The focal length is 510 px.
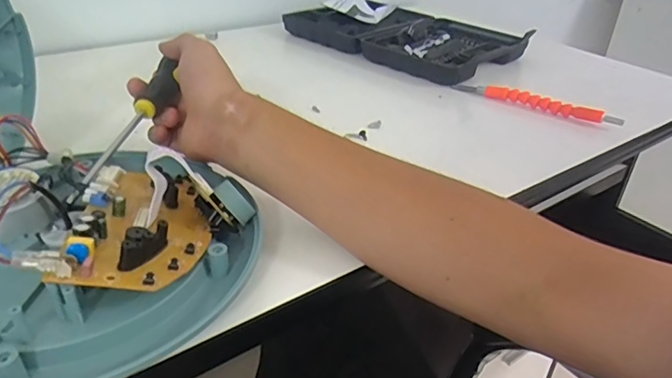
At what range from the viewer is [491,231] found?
1.055 ft

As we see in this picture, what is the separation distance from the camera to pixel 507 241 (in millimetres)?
318

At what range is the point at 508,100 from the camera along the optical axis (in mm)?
604

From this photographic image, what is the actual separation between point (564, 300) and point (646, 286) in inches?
1.72

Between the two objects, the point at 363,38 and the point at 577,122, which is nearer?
the point at 577,122

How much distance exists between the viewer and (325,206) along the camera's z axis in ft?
1.15

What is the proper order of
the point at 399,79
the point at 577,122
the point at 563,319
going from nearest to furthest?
the point at 563,319, the point at 577,122, the point at 399,79

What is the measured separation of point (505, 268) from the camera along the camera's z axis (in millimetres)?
313

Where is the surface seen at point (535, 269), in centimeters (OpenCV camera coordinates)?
(12.1, 4.9, 30.7)

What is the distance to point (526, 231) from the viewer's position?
0.32 meters

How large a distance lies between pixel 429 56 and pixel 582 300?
488 mm

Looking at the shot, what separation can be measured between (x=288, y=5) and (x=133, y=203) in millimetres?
715

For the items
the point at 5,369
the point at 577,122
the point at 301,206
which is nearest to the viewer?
the point at 5,369

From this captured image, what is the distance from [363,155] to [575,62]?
1.898ft

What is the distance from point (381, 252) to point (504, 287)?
81 mm

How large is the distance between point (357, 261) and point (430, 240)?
5.9cm

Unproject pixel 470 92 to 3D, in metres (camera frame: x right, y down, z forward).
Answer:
(0.166, -0.119, 0.627)

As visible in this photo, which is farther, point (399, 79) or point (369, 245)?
point (399, 79)

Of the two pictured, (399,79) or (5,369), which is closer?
(5,369)

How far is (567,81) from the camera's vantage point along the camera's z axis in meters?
0.78

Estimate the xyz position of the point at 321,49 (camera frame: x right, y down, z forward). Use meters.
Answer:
(-0.022, -0.204, 0.752)

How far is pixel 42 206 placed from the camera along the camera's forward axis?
0.33 m

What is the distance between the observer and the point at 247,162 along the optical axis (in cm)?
37.1
